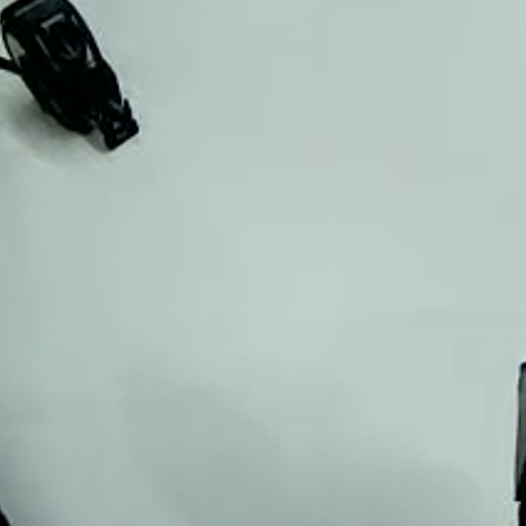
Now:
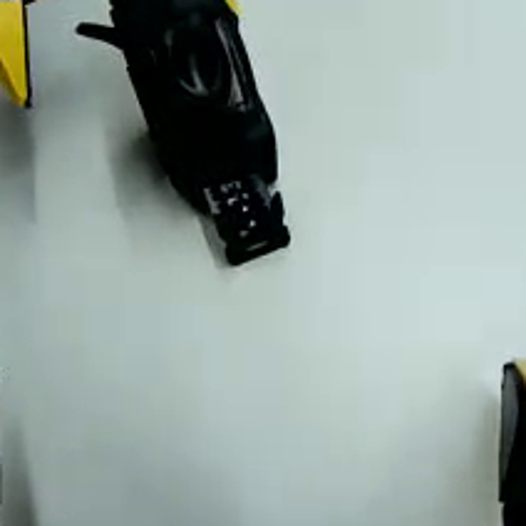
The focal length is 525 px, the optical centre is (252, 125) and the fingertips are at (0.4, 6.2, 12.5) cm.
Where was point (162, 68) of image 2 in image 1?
[45, 47]
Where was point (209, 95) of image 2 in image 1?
[78, 58]
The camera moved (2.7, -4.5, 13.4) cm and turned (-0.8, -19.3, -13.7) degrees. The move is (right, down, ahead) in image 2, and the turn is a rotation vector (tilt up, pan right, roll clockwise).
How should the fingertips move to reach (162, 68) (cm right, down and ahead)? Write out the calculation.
In image 1: (45, 47)
Lens distortion: too large to triangulate
Depth ≈ 19.1 cm
Right of the camera = (x - centre x) × depth / focal length = (162 - 252) × 19.1 / 525 = -3.3 cm
Down from the camera = (y - centre y) × depth / focal length = (68 - 125) × 19.1 / 525 = -2.1 cm
Offset = (right, down, depth) - fingertips = (-3.3, -2.1, 19.1) - (0.4, 6.2, 12.5) = (-3.7, -8.3, 6.6) cm
Between the fingers? no
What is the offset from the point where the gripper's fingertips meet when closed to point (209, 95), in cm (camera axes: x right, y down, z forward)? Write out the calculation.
In image 1: (78, 58)
Lens distortion: too large to triangulate
Depth ≈ 18.8 cm
Right of the camera = (x - centre x) × depth / focal length = (209 - 252) × 18.8 / 525 = -1.5 cm
Down from the camera = (y - centre y) × depth / focal length = (95 - 125) × 18.8 / 525 = -1.1 cm
Offset = (right, down, depth) - fingertips = (-1.5, -1.1, 18.8) - (0.4, 6.2, 12.5) = (-1.9, -7.3, 6.3) cm
Between the fingers? no
